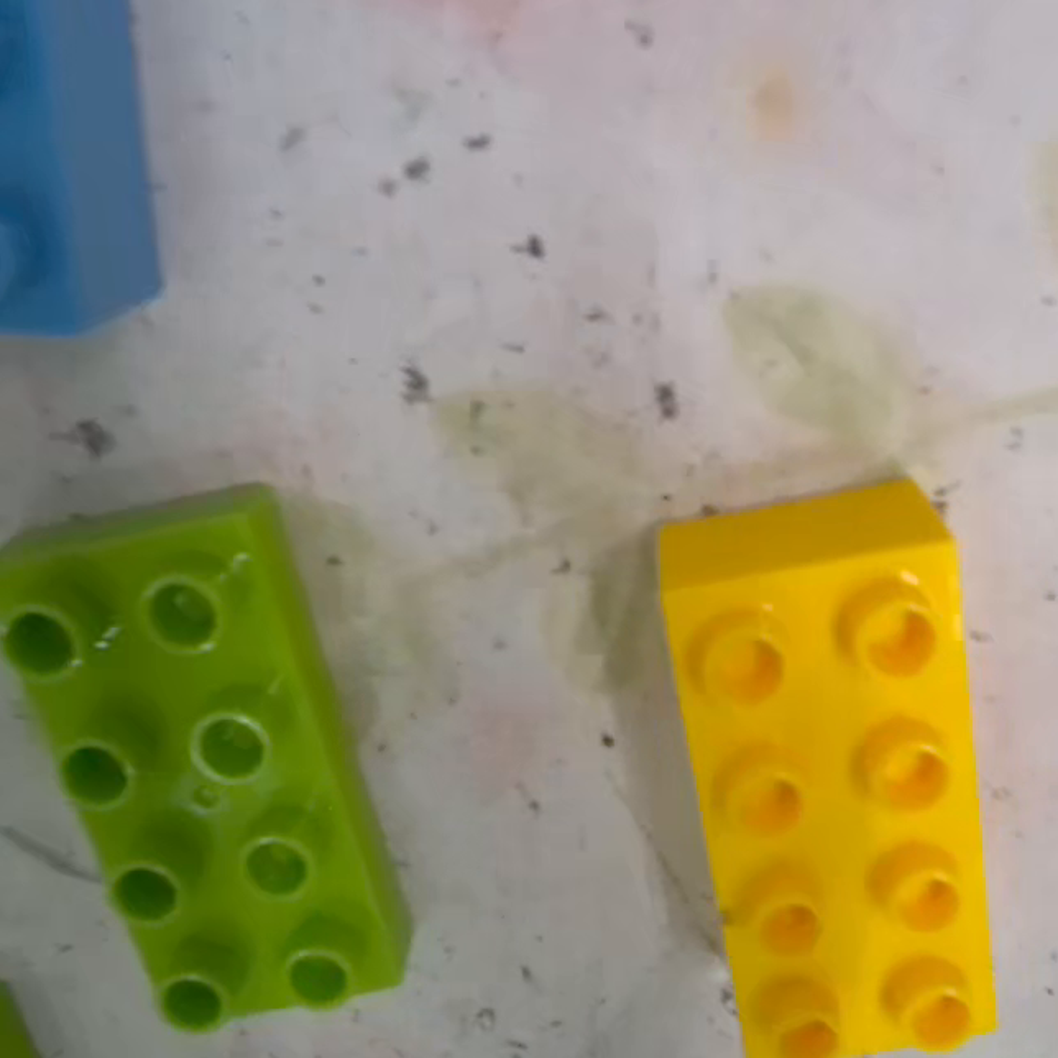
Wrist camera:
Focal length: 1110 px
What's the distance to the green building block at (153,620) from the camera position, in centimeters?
12.1 centimeters
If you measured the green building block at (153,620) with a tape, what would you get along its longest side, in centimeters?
6.4 centimeters
